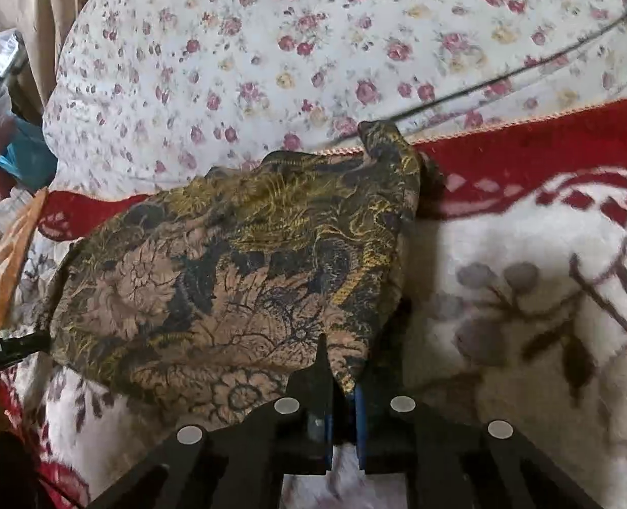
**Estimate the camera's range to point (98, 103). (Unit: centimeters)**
52.4 centimeters.

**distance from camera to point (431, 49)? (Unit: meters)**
0.268 meters.

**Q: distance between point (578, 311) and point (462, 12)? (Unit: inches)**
12.8 inches.

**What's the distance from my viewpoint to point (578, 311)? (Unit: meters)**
0.123 meters.

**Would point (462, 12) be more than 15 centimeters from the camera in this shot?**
Yes.

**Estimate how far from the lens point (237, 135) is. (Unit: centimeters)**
40.4 centimeters.

